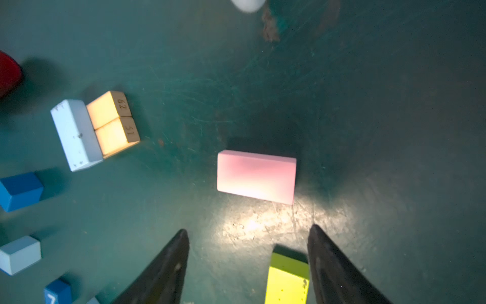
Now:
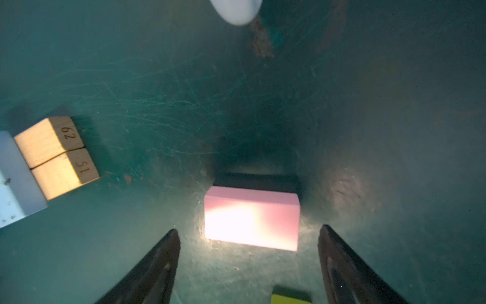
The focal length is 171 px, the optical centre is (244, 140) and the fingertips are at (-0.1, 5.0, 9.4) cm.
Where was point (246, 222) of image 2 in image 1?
[250, 178]
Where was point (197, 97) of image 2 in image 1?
[218, 76]
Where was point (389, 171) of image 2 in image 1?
[381, 139]
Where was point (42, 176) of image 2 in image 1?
[101, 136]
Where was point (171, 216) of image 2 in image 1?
[191, 176]
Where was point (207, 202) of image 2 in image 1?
[219, 159]
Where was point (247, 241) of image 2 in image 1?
[250, 194]
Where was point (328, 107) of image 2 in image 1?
[325, 81]
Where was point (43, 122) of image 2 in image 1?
[106, 94]
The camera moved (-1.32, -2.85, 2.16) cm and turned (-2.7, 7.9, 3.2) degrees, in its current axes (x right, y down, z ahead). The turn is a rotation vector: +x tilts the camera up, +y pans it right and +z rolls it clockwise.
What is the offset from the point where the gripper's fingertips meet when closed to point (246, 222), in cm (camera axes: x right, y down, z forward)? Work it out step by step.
Same point in image 1: (250, 178)
Lens distortion: small
Corrected for the turn = (250, 178) rotated by (2.7, -7.9, -3.2) degrees = (228, 170)
Disparity in y = 170 - 222 = -52 px
Pixels from centre = 170 - 140 = 30 px
Depth = (focal length · move down - pixels from centre · move ahead) / disparity = (171 · (-2.85) - 30 · 2.16) / (-52) = (-487.35 - 64.8) / (-52) = -552.15 / (-52) = 10.6 cm
Right of the camera ≈ 0.1 cm
Down from the camera ≈ 4.8 cm
Offset = (right, down, depth) - fingertips = (0.1, 4.8, 10.6) - (-0.1, 5.0, 9.4) = (0.2, -0.2, 1.2) cm
If I closed now, would that point be between the fingertips? maybe
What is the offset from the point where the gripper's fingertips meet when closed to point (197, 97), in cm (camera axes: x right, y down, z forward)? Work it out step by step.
Same point in image 1: (218, 76)
Lens distortion: small
Corrected for the turn = (218, 76) rotated by (2.7, -7.9, -3.2) degrees = (188, 67)
Disparity in y = 67 - 97 = -30 px
Pixels from centre = 67 - 140 = -73 px
Depth = (focal length · move down - pixels from centre · move ahead) / disparity = (171 · (-2.85) - (-73) · 2.16) / (-30) = (-487.35 - (-157.68)) / (-30) = -329.67 / (-30) = 11.0 cm
Right of the camera ≈ -3.0 cm
Down from the camera ≈ -2.5 cm
Offset = (right, down, depth) - fingertips = (-3.0, -2.5, 11.0) - (-0.1, 5.0, 9.4) = (-2.9, -7.5, 1.6) cm
If I closed now, would that point be between the fingertips? no
